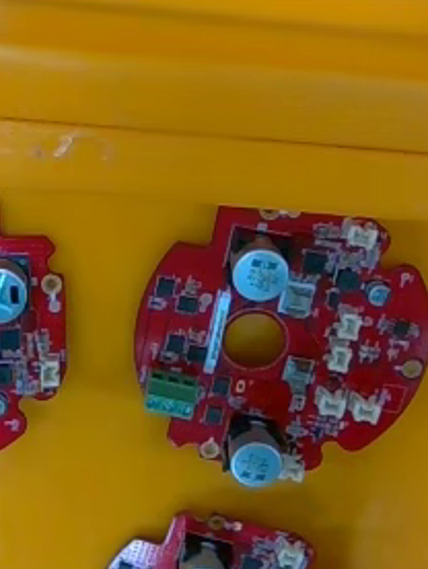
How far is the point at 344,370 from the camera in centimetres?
26.0

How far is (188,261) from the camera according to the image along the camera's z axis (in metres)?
0.249

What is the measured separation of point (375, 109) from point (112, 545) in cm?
18.7

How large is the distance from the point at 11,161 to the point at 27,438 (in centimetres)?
12.8

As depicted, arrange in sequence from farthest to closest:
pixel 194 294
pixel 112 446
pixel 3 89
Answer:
pixel 112 446
pixel 194 294
pixel 3 89

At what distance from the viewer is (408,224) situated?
0.260 m

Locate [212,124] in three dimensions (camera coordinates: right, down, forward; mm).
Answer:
(0, -33, 171)

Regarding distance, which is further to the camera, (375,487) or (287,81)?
(375,487)

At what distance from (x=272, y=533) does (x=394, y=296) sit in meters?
0.096

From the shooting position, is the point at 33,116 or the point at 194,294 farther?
the point at 194,294

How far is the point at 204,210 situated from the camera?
0.247 meters

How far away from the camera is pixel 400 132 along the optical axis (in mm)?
180

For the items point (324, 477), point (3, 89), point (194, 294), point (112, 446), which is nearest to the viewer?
point (3, 89)

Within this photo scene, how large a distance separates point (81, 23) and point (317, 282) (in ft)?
0.349

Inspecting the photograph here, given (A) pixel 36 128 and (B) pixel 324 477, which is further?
(B) pixel 324 477

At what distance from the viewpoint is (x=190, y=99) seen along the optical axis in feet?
0.551

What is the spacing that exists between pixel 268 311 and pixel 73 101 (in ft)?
0.372

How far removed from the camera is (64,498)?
0.278 meters

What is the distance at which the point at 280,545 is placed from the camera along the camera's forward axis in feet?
0.941

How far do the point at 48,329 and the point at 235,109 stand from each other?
0.103m

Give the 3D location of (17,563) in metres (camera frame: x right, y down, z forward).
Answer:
(-0.071, 0.102, 0.286)

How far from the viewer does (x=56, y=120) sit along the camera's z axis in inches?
6.45

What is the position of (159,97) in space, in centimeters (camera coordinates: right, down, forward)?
(-1.1, -3.8, 16.6)
